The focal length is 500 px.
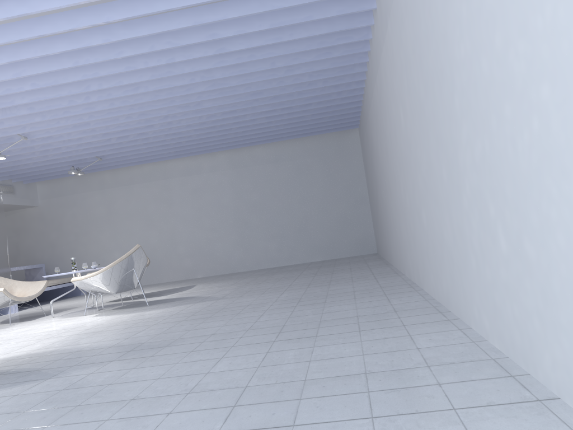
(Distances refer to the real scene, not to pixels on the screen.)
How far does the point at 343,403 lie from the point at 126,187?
378 inches

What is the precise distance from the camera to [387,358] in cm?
220

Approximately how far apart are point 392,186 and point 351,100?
266 centimetres

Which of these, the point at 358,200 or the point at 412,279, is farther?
the point at 358,200

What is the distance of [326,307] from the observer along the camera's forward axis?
3.87m

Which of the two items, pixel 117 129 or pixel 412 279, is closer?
pixel 412 279

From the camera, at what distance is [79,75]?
5013mm

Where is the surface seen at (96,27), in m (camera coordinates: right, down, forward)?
(-1.63, -1.61, 4.26)

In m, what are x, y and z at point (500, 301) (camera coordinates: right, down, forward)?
(0.84, 0.34, 1.95)

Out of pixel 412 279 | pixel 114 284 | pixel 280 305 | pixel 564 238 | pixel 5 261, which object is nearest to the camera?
pixel 564 238

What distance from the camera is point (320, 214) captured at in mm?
10038

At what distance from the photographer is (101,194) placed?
34.8 feet

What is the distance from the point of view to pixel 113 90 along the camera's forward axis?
5704 millimetres

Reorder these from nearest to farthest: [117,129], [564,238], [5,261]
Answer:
[564,238]
[117,129]
[5,261]

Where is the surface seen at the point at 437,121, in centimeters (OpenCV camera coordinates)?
(79, -49, 259)

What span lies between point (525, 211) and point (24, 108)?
231 inches

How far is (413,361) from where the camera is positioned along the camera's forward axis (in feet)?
6.84

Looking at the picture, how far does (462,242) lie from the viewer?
8.02 ft

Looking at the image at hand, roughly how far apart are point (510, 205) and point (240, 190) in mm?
8762

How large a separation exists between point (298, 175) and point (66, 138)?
450 cm

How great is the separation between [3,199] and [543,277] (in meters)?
10.3

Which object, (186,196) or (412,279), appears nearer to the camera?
(412,279)

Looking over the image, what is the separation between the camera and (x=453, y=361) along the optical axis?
79.0 inches
